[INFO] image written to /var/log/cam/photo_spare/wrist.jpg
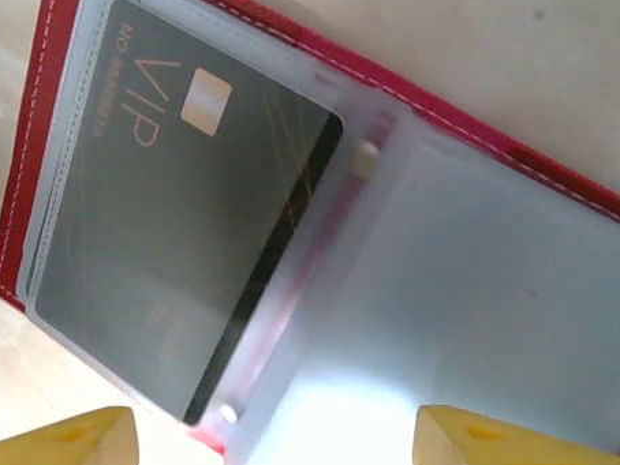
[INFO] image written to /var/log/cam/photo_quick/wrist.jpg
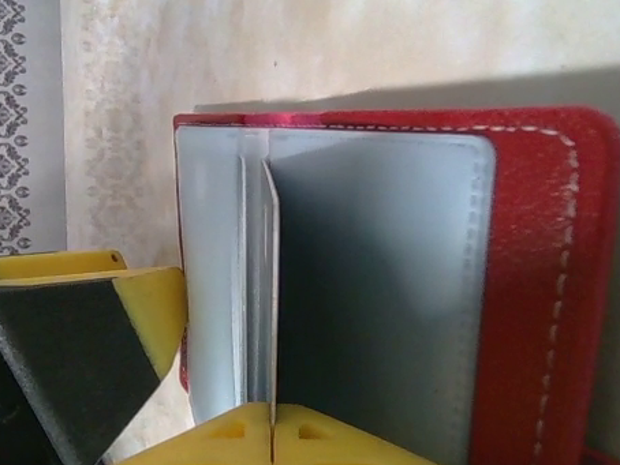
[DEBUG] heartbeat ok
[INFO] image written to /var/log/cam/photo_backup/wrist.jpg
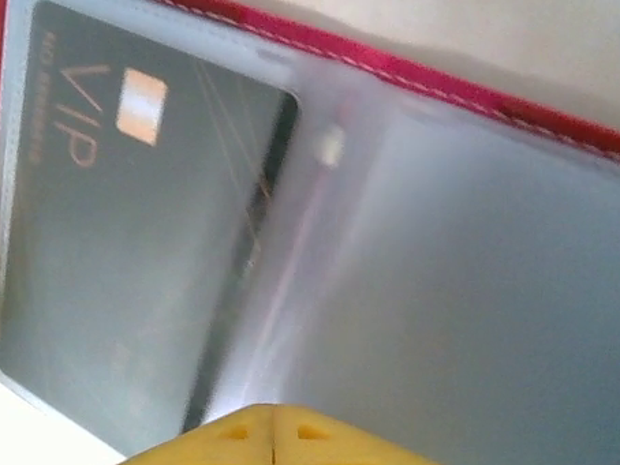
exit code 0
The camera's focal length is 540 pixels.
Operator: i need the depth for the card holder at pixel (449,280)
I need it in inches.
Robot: 3.4 inches
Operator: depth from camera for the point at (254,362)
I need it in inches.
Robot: 4.0 inches
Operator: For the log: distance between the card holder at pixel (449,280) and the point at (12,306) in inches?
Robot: 3.9 inches
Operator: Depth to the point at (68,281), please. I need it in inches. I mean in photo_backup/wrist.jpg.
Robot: 4.4 inches
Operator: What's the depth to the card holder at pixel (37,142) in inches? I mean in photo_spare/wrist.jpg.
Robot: 4.9 inches
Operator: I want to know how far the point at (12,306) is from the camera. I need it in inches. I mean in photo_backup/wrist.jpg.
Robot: 4.7 inches
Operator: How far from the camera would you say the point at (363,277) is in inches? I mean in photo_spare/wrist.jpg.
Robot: 4.2 inches
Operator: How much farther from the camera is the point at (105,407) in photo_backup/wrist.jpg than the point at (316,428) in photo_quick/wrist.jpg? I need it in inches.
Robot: 1.5 inches
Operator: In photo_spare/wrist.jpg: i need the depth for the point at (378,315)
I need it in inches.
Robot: 4.2 inches
